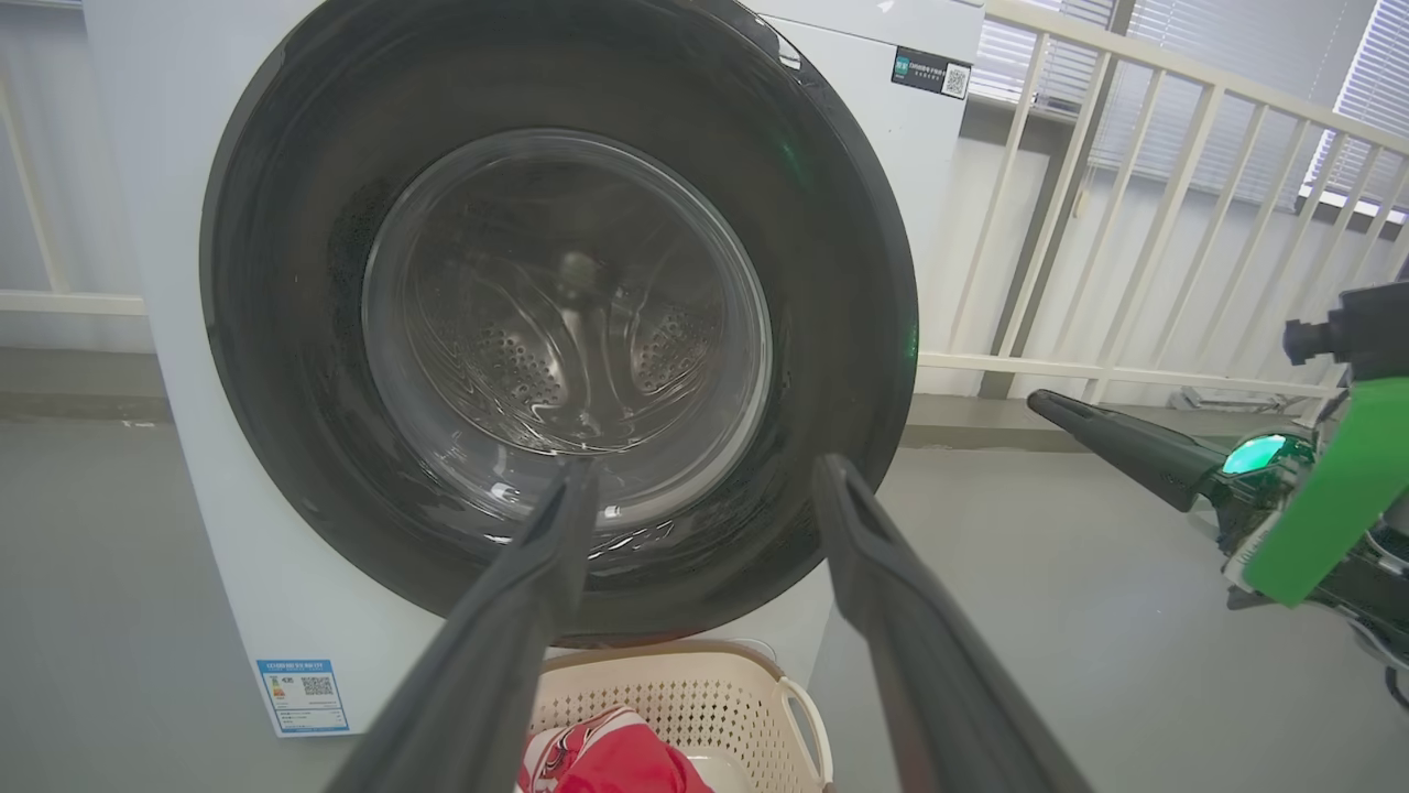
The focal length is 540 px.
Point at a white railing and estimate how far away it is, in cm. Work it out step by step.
Pixel: (1107, 370)
Edges: (1145, 382), (1210, 67)
Size in pixels = sqrt((1210 - 1145)^2 + (382 - 67)^2) = 322 px
Actual size: about 96.8 cm
Depth = focal length * actual size / size in pixels = 540 * 96.8 / 322 = 162.3 cm
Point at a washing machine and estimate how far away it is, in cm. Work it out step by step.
Pixel: (535, 238)
Edges: (162, 367), (914, 367)
Size in pixels = 914 - 162 = 752 px
Actual size: about 56.5 cm
Depth = focal length * actual size / size in pixels = 540 * 56.5 / 752 = 40.6 cm
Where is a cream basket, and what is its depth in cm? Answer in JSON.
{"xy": [711, 695], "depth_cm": 61.6}
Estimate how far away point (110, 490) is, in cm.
93.0
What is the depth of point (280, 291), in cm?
36.5
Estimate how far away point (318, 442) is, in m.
0.41
